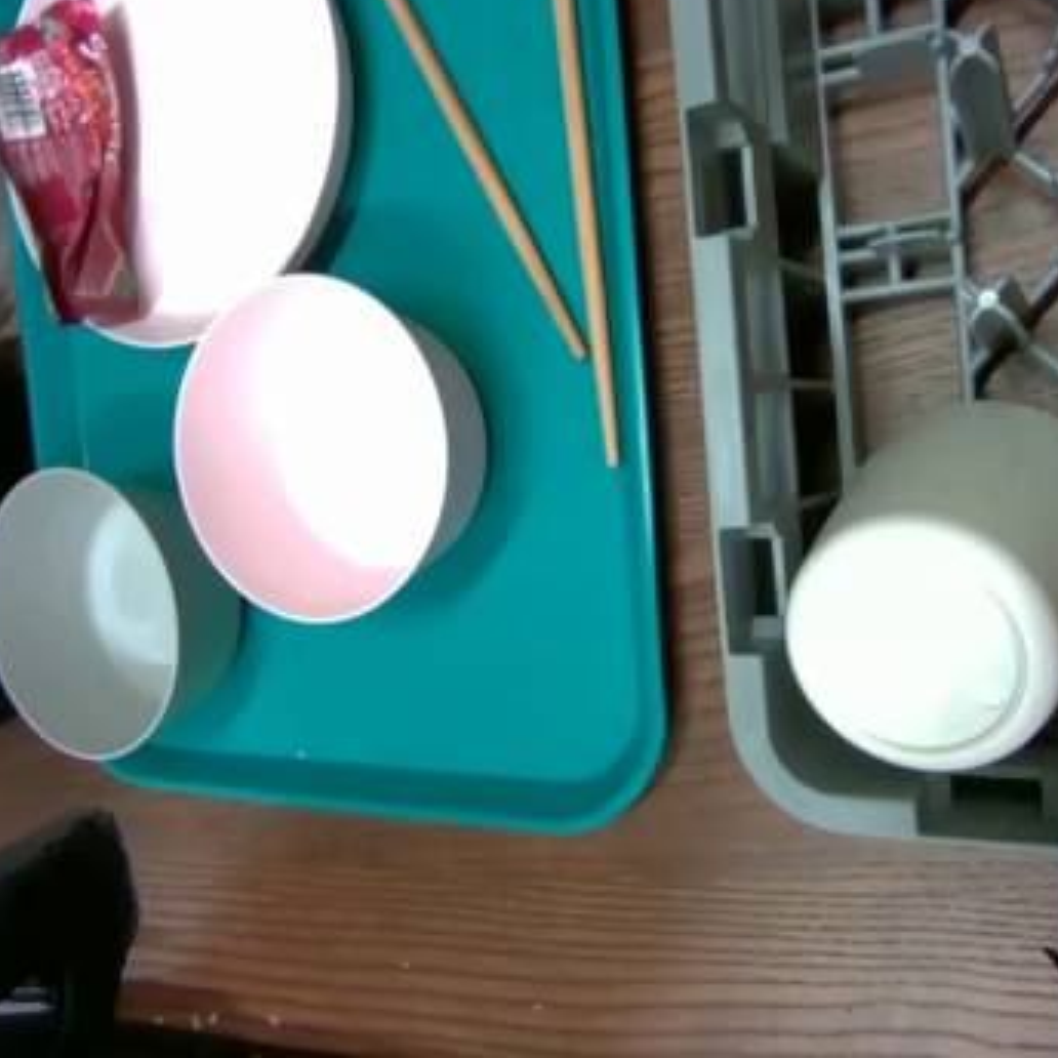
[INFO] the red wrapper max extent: 4.9 in
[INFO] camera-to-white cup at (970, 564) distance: 7.6 in
